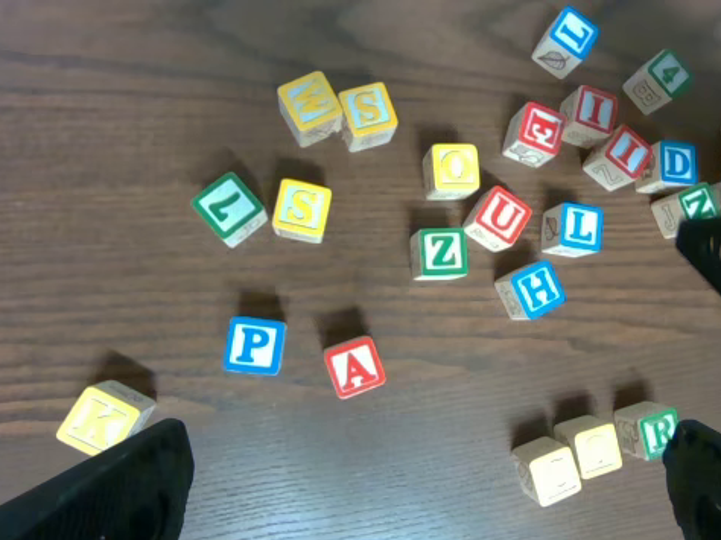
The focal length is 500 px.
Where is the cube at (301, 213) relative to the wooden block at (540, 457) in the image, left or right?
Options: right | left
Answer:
left
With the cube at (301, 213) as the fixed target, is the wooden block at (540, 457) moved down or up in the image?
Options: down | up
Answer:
up
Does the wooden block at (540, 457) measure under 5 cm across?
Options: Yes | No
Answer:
Yes
